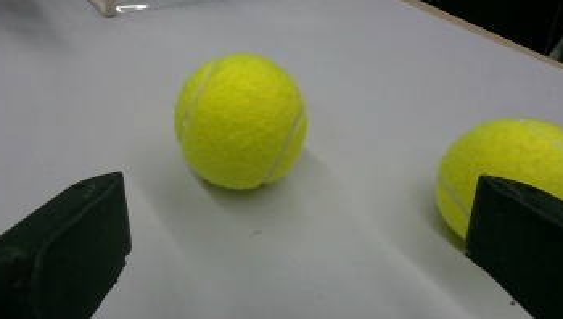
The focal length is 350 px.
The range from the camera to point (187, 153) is 0.161 metres.
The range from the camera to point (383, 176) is 0.214 metres.
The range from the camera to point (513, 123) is 0.159 metres.
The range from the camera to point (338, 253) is 0.169 metres.
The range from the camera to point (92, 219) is 0.068 metres.
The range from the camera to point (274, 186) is 0.194 metres.
